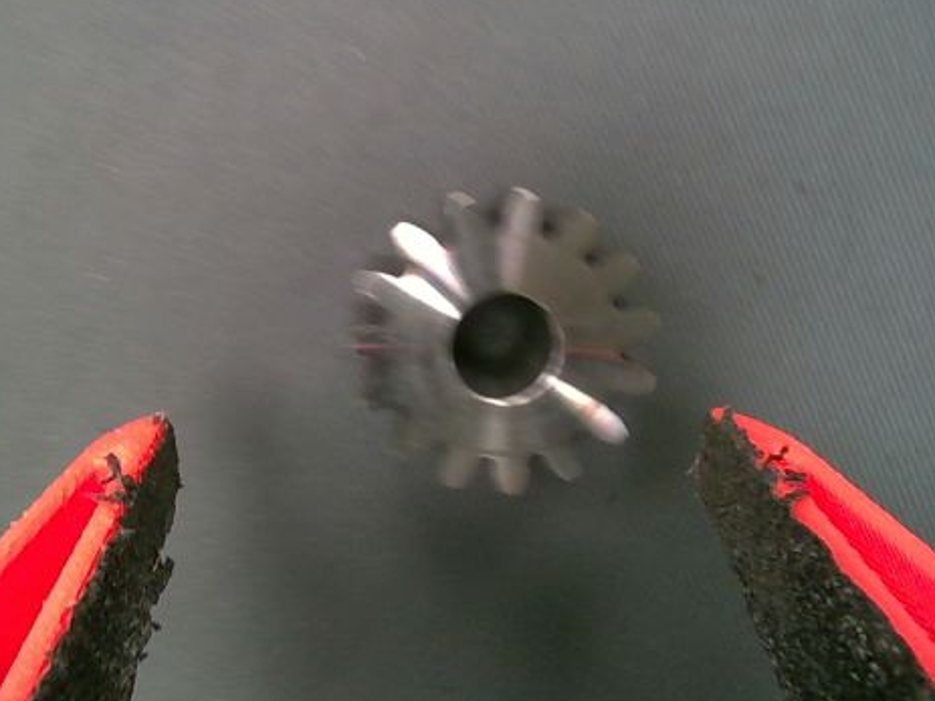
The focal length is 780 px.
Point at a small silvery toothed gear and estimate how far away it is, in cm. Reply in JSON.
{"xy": [497, 332], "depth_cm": 11.9}
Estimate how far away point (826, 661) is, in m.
0.072
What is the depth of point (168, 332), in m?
0.134
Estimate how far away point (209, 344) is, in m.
0.134
